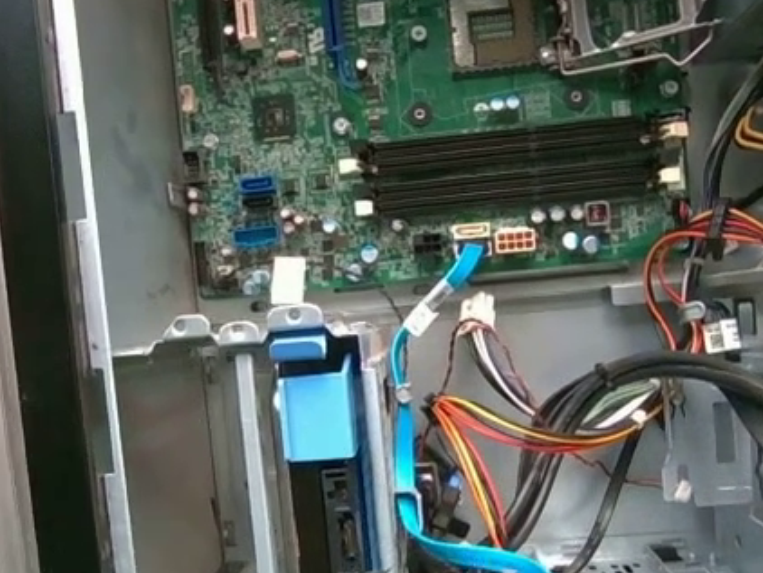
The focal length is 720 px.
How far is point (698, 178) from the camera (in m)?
0.35
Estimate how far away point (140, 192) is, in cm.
31.6
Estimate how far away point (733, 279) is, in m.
0.29
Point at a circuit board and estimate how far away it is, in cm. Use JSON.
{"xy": [378, 120], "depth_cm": 35.4}
